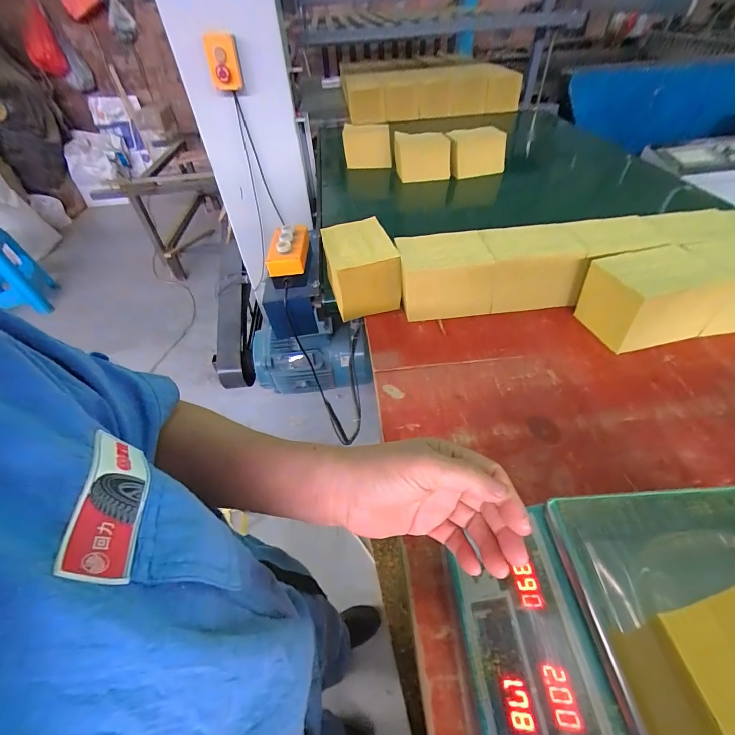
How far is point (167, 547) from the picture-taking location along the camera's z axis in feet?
0.56

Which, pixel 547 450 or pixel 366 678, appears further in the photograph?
pixel 366 678

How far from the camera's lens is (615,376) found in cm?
57.7

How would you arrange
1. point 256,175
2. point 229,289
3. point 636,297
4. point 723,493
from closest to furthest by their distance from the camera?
1. point 723,493
2. point 636,297
3. point 256,175
4. point 229,289

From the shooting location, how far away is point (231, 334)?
1503 millimetres

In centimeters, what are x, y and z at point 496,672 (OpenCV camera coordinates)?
(10.6, 25.1, 29.7)

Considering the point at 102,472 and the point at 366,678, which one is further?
the point at 366,678

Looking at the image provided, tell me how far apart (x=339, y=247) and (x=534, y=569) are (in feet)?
2.08

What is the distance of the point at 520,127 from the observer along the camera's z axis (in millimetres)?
1881

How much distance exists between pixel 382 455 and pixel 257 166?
1137 mm

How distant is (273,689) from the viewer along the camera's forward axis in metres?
0.18

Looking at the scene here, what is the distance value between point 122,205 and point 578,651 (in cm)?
278.8

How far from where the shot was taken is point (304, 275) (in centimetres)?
76.6

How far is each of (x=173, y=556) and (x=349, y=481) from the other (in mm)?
115

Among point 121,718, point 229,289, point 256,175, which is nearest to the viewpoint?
point 121,718

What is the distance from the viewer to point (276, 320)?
2.511 ft

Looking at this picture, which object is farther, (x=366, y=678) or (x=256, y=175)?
(x=256, y=175)

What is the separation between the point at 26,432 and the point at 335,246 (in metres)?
0.66

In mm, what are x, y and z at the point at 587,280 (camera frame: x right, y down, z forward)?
(388, -153, 637)

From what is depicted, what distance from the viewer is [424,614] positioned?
0.36 meters

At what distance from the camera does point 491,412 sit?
540 mm

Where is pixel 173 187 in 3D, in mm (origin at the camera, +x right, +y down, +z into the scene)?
(-1003, -933, 1866)

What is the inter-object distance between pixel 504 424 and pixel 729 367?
1.358ft
